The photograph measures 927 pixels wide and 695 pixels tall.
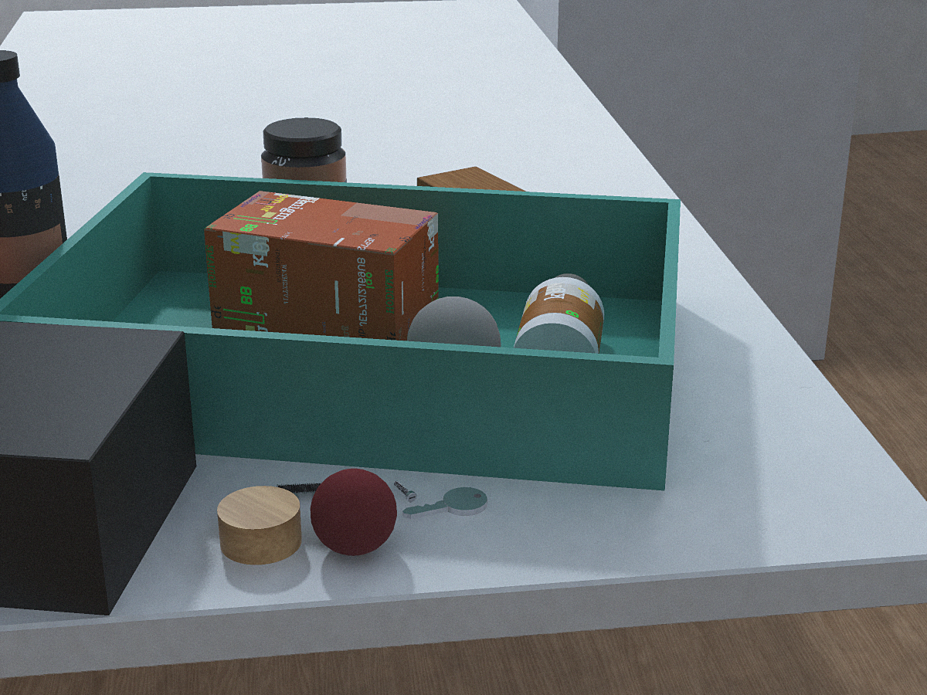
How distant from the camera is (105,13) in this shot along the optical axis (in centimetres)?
184.5

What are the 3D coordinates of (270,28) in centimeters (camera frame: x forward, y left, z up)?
(176.9, 24.0, 39.7)

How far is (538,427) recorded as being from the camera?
29.85 inches

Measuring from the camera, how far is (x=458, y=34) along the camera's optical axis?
1739 millimetres

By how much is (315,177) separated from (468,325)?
0.785ft

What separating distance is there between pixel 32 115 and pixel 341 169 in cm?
24.0

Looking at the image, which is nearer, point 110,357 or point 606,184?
point 110,357

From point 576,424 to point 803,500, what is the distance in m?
0.127

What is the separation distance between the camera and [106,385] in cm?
69.1

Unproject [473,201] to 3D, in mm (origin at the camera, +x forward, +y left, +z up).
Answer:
(978, -7, 100)

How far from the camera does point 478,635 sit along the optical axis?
690 millimetres

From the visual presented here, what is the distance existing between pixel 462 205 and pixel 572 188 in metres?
0.256

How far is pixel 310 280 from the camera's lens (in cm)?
90.0

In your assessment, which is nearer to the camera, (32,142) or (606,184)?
(32,142)

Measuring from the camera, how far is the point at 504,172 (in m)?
1.253

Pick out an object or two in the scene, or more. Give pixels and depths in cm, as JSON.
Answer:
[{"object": "key", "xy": [453, 503], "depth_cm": 74.4}, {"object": "cylinder", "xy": [259, 525], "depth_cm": 69.3}]

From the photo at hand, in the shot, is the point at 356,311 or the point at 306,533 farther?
the point at 356,311

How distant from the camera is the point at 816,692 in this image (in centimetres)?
166.2
